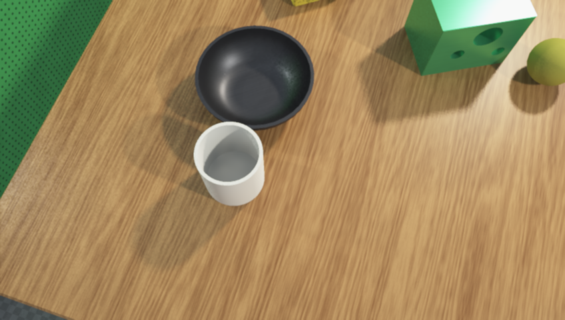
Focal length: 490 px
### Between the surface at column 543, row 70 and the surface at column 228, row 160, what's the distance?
289 mm

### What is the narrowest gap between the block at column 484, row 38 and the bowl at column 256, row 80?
105 mm

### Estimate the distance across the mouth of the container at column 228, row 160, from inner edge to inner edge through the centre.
48 mm

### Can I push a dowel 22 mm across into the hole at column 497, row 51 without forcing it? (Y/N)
N

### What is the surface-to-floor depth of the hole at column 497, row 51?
4 mm

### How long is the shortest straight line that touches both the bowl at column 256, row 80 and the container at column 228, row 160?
7 mm

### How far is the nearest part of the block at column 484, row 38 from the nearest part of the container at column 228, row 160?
175 mm

